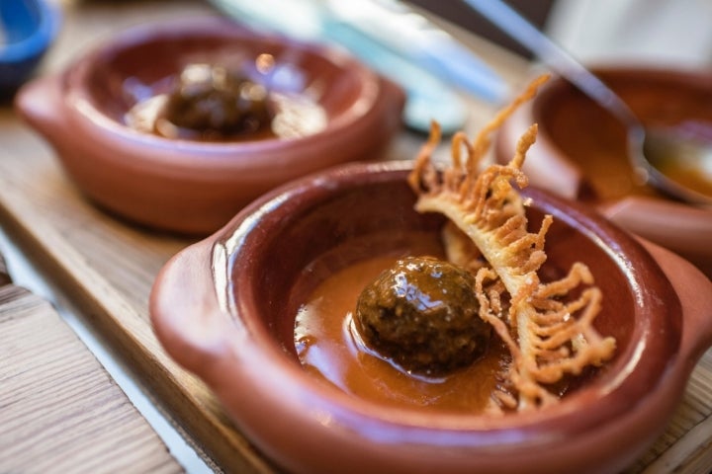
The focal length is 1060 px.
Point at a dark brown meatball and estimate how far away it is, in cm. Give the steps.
Location: (423, 316)
Edges: (360, 294), (488, 339)
Size in pixels = sqrt((488 - 360)^2 + (339 - 294)^2) = 136 px
Actual size: about 3.6 cm
Distance = focal length * actual size / size in pixels = 1060 * 3.6 / 136 = 28.1 cm
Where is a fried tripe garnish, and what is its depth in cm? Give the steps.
Location: (512, 266)
Edges: (435, 123), (557, 399)
Size in pixels = sqrt((557 - 435)^2 + (399 - 123)^2) = 302 px
Actual size: about 8.4 cm
Distance = focal length * actual size / size in pixels = 1060 * 8.4 / 302 = 29.5 cm
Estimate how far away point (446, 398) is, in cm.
28.4
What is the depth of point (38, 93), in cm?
39.4
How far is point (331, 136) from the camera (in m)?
0.378
